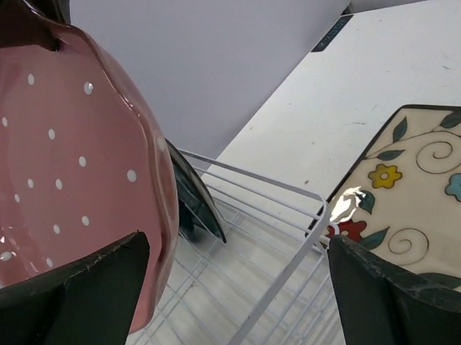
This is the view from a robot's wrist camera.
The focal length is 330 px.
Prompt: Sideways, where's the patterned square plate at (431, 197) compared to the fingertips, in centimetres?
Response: 18.5cm to the right

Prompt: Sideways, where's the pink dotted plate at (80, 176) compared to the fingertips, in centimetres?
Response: 9.1cm to the left

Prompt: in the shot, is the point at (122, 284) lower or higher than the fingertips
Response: lower

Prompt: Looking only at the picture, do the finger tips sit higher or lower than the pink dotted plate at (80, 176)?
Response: lower

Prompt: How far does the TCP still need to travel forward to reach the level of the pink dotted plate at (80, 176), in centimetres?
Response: roughly 4.9cm

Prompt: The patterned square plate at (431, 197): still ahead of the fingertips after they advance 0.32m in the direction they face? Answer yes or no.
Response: no

